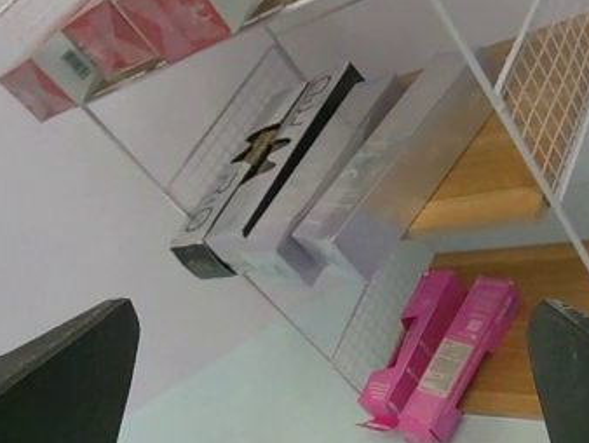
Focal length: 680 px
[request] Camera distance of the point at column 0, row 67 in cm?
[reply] It's about 69 cm away.
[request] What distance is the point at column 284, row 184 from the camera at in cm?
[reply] The depth is 49 cm.
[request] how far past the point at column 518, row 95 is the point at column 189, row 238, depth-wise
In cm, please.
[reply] by 12 cm
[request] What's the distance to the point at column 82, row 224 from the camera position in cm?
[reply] Close to 80 cm.
